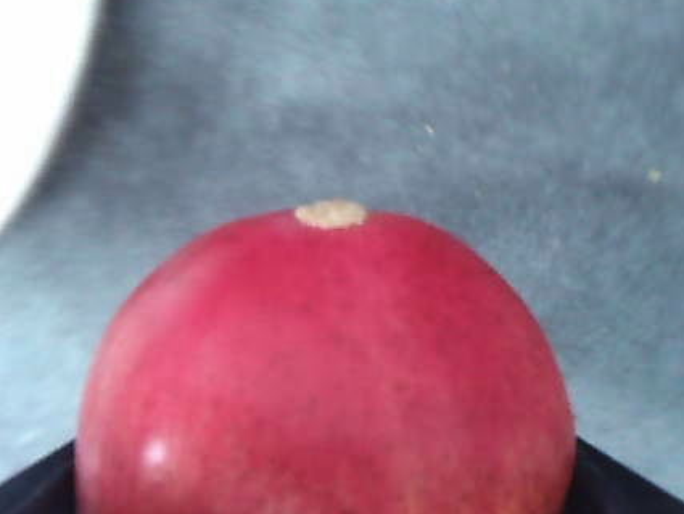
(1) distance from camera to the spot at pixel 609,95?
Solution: Maybe 146 mm.
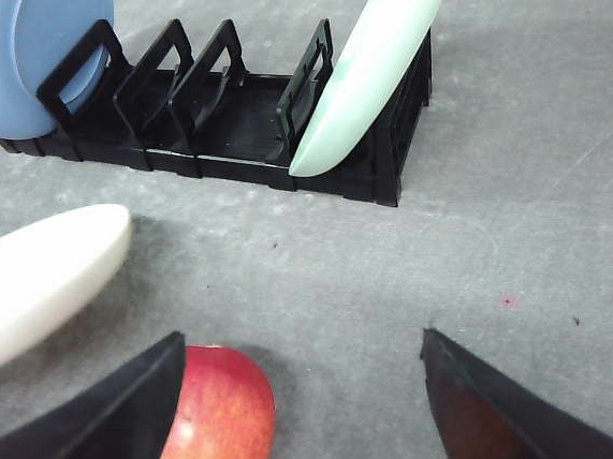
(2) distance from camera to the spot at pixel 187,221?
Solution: Maybe 383 mm.
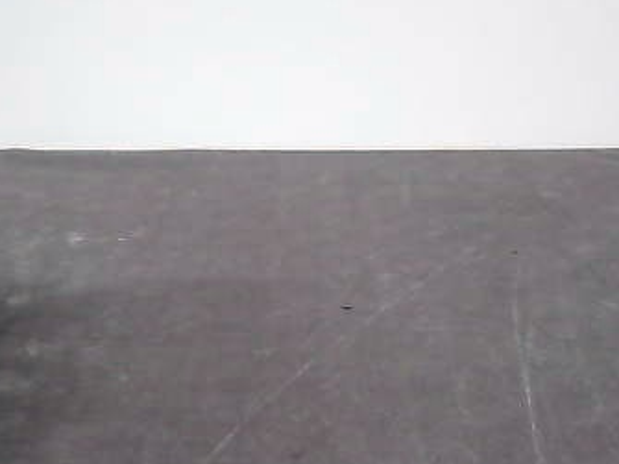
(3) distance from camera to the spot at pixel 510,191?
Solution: Maybe 638 mm.
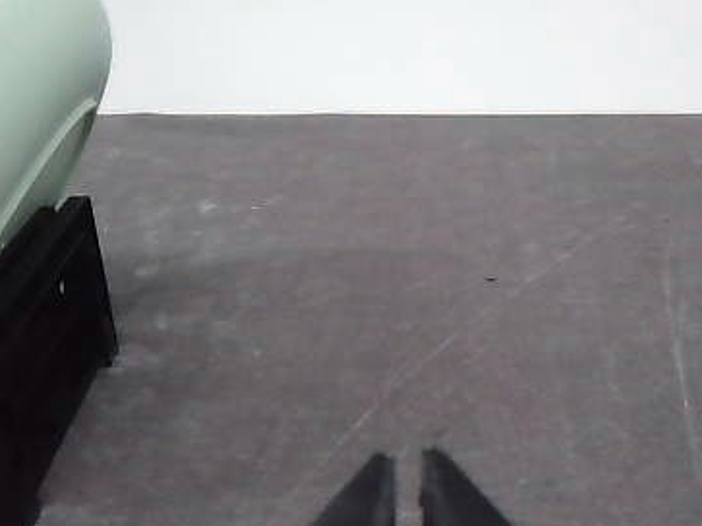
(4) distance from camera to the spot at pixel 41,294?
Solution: Maybe 321 mm.
